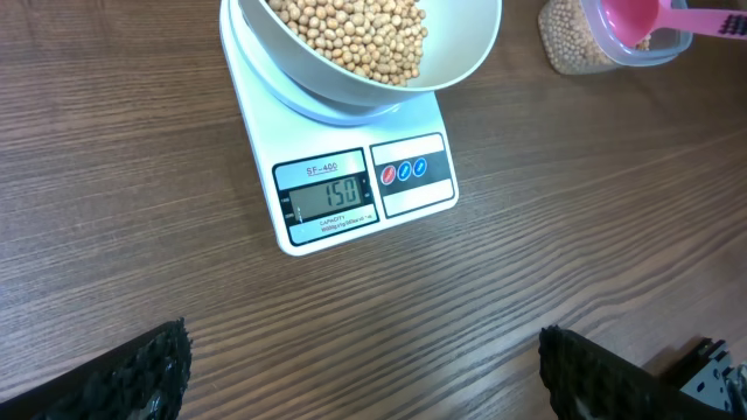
**Question:** Along the gripper's forward direction, how far do the fingertips have left to the grey display at (333, 196)?
**Answer:** About 168 millimeters.

**Question:** Straight-line distance, gripper fingertips to the scale at (356, 165)?
**Answer:** About 187 millimeters.

**Question:** does the pink scoop at (714, 23) fall within 200 millimeters of gripper tips
(Y/N)
**Answer:** N.

**Question:** Determine the axial distance between the fingertips and the white bowl at (462, 21).
**Answer:** About 218 millimeters.

**Question:** left/right + up/down from the tool axis to the white bowl at (462, 21)
**Answer:** Right: 60 millimeters; up: 75 millimeters.

**Question:** Do I correct left or right to get aligned with the grey display at (333, 196)?
**Answer:** Left.

